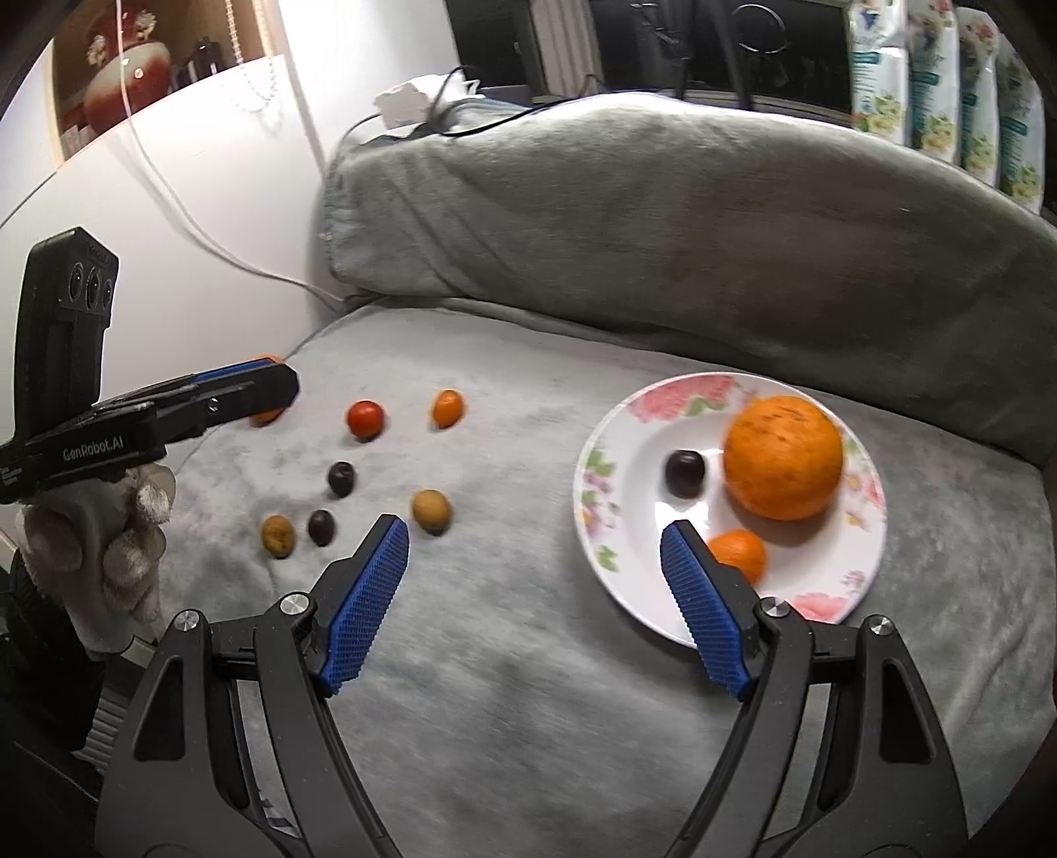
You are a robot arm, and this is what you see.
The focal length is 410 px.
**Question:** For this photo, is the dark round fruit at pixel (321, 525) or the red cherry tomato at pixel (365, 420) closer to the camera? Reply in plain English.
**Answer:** Pretty sure it's the dark round fruit.

